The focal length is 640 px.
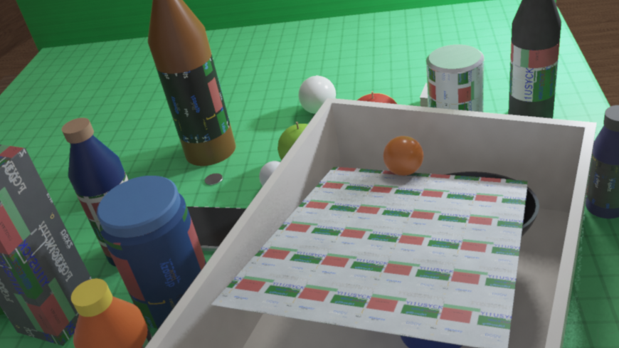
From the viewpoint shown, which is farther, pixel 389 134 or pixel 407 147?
pixel 389 134

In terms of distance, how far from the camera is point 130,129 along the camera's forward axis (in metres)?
1.033

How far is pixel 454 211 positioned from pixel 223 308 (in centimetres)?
23.4

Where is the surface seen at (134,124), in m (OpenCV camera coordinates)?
(-0.284, -0.080, 1.042)

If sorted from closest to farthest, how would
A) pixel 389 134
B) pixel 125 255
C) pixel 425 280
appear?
1. pixel 425 280
2. pixel 125 255
3. pixel 389 134

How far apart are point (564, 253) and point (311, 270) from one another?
207 millimetres

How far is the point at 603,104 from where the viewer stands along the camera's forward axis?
890 millimetres

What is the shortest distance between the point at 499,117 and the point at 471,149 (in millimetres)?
53

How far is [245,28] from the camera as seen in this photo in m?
1.282

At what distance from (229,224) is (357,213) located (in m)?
0.233

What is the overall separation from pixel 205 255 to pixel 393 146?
0.263 metres

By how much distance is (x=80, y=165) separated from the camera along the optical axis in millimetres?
692

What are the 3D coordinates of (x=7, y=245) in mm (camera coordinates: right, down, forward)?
(-283, 67, 603)

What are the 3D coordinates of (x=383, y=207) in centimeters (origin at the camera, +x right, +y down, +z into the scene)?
(7.1, 3.2, 62.2)

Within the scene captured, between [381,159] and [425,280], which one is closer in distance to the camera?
[425,280]

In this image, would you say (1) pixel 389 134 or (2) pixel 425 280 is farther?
(1) pixel 389 134

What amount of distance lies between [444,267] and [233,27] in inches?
35.59

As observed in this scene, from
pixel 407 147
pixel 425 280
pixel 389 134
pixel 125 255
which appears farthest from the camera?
pixel 389 134

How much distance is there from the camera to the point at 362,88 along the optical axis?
102.4 cm

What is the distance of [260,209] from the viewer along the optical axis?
640mm

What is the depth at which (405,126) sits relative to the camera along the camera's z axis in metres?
0.748

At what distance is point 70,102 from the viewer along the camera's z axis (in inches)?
44.84

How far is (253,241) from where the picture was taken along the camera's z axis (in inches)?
25.09
